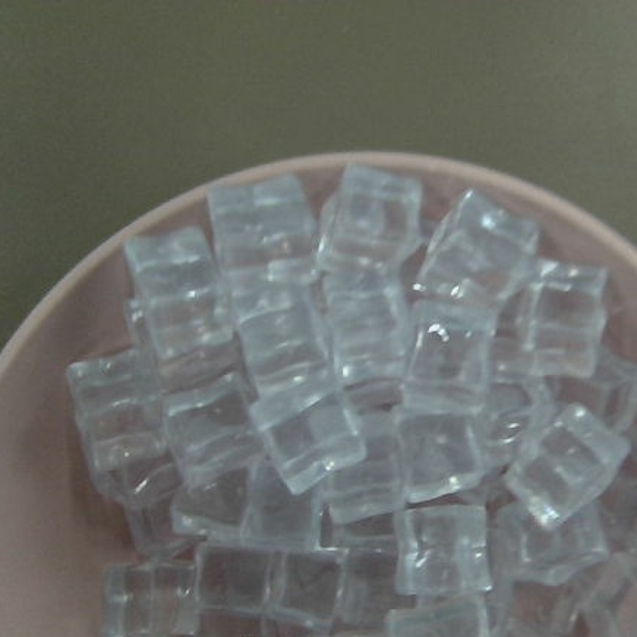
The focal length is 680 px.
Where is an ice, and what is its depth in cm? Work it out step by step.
Position in the image: (369, 220)
Edge pixels: (368, 268), (371, 169)
Size in pixels = √((371 − 368)² + (268 − 169)²) = 99 px
Real size ≈ 2.5 cm
Depth = focal length × real size / size in pixels = 680 × 2.5 / 99 = 17.2 cm
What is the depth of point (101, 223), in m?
0.278
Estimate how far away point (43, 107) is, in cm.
28.7
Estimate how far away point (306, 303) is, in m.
0.180
